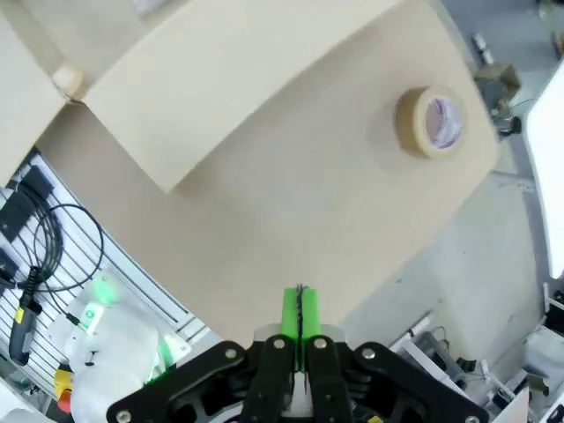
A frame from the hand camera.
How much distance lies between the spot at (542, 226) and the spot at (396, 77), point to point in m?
about 2.55 m

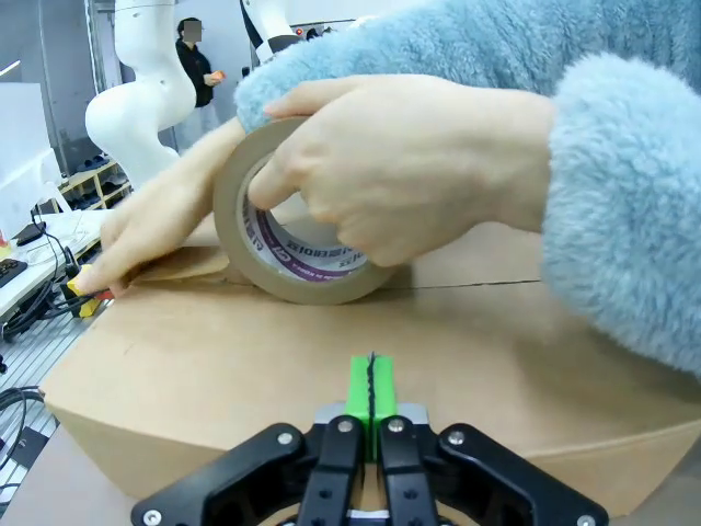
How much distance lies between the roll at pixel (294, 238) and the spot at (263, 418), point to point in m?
about 0.12 m

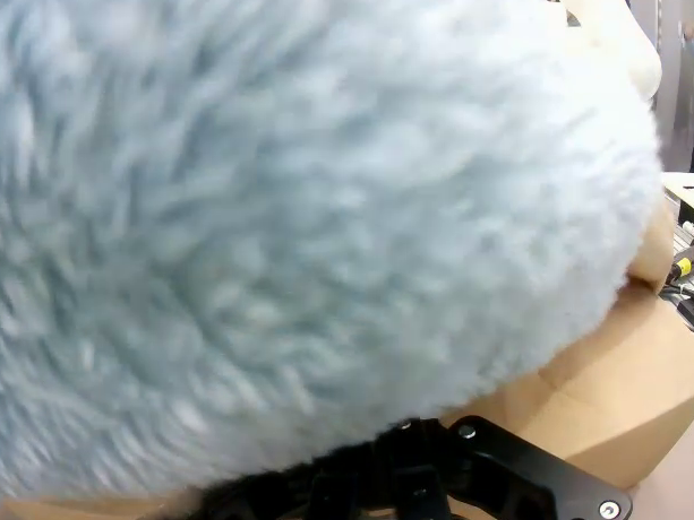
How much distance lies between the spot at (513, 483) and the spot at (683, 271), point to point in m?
about 0.71 m

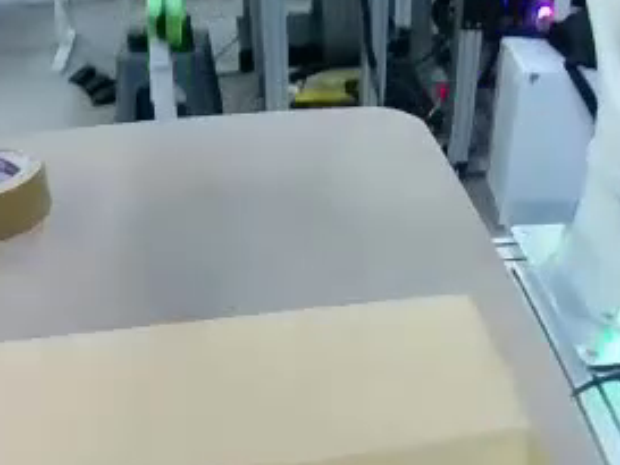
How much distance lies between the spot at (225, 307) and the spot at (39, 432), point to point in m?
about 0.25 m

